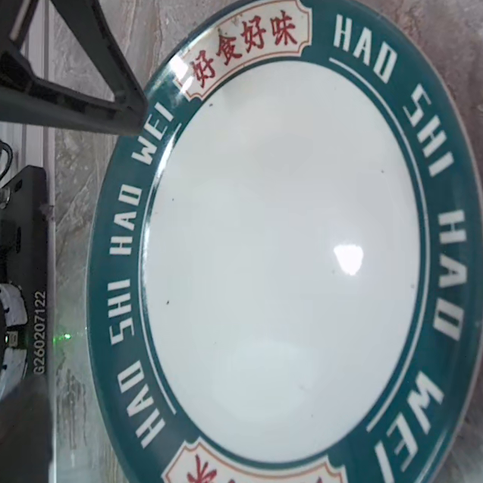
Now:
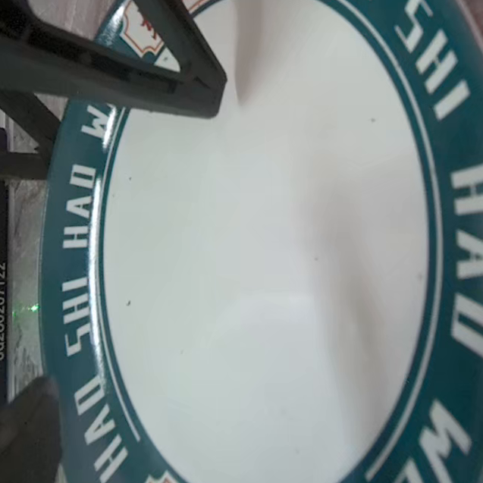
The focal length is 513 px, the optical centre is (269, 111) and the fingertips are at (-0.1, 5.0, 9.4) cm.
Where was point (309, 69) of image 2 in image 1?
[333, 129]
